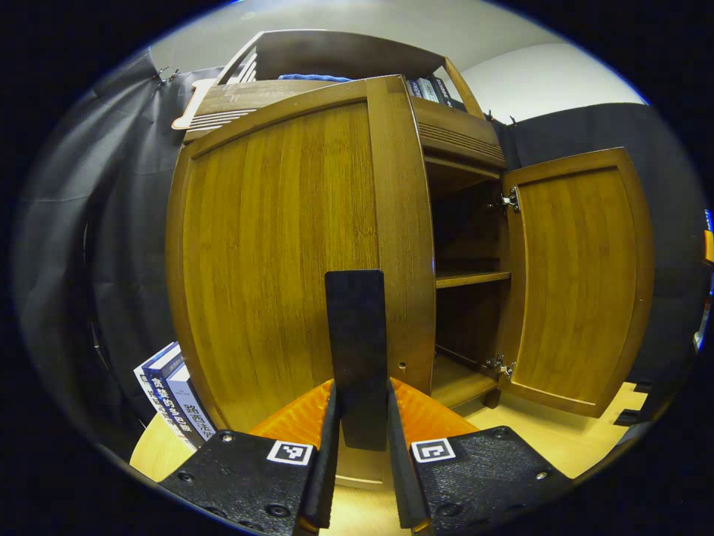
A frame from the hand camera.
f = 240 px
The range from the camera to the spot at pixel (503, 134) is 88.0 cm.
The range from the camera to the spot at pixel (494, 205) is 38.5 cm.
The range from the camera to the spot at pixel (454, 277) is 35.3 cm.
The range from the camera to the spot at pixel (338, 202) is 14.9 cm.
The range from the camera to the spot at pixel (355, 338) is 10.9 cm.
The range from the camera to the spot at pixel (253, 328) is 16.8 cm.
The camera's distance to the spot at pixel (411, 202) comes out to 13.5 cm.
